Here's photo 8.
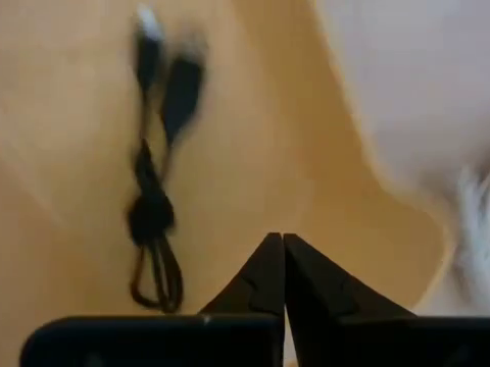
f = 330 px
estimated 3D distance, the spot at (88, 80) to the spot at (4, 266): 8.9 cm
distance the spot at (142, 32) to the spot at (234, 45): 4.2 cm
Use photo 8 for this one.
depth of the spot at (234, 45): 15.8 cm
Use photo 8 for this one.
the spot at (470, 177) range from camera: 20.9 cm
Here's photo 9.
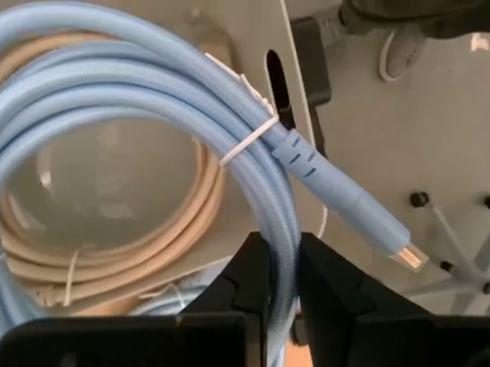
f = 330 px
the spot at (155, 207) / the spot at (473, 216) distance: 160.1 cm
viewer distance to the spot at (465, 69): 126.6 cm
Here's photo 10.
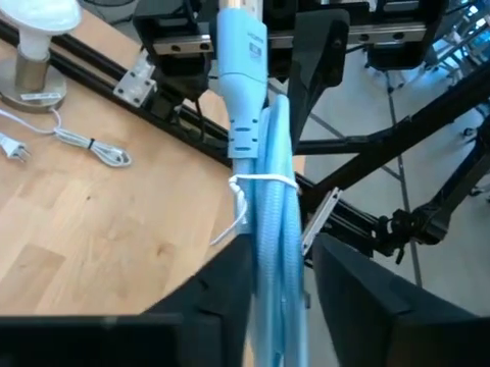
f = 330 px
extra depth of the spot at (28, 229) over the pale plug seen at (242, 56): 30.5 cm
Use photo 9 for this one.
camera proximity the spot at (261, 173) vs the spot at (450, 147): The spot at (261, 173)
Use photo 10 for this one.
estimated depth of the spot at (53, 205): 45.6 cm
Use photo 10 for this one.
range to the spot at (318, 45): 18.3 cm
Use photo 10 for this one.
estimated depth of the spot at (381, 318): 6.1 cm
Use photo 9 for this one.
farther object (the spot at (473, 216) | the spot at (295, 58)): The spot at (473, 216)
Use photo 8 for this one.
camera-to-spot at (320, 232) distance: 17.6 cm
